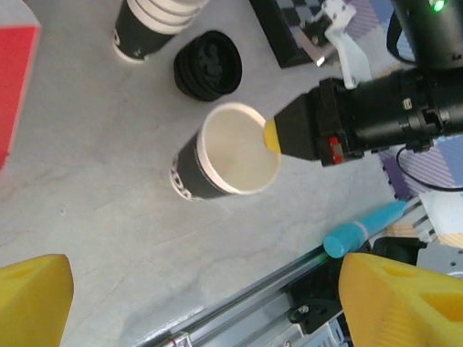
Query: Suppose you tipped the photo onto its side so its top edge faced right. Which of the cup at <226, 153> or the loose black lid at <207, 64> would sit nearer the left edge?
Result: The cup.
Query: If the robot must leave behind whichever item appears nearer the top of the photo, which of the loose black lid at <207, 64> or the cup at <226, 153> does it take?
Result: The cup.
